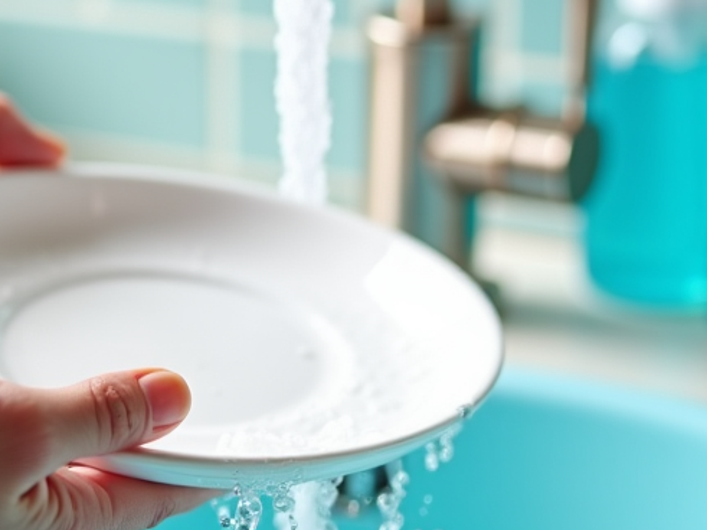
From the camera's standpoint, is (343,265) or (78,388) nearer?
(78,388)

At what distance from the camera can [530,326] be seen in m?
0.90

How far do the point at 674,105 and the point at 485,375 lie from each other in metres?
0.31

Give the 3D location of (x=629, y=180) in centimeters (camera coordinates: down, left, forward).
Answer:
(-4, -14, 90)

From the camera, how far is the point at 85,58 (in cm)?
108

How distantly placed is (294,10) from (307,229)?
0.31 ft

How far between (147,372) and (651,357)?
0.38 metres

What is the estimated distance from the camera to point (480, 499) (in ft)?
2.67

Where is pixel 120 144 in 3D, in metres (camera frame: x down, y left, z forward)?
(-0.07, 0.14, 1.09)

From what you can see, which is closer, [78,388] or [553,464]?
[78,388]

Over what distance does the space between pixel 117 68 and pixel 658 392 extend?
43cm

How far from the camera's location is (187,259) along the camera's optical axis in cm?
75

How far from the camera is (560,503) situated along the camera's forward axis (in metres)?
0.80

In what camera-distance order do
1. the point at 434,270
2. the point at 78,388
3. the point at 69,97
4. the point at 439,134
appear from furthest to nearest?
the point at 69,97 → the point at 439,134 → the point at 434,270 → the point at 78,388

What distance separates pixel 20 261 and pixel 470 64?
0.25 m

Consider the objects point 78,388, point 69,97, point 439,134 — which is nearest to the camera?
point 78,388

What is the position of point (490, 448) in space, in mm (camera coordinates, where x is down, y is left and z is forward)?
(84, -62, 808)

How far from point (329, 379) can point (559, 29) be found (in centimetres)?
34

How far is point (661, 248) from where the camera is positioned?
0.91 metres

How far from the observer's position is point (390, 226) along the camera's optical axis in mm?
871

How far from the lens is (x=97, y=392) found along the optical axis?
1.73ft

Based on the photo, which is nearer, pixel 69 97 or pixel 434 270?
pixel 434 270

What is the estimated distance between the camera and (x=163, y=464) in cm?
54
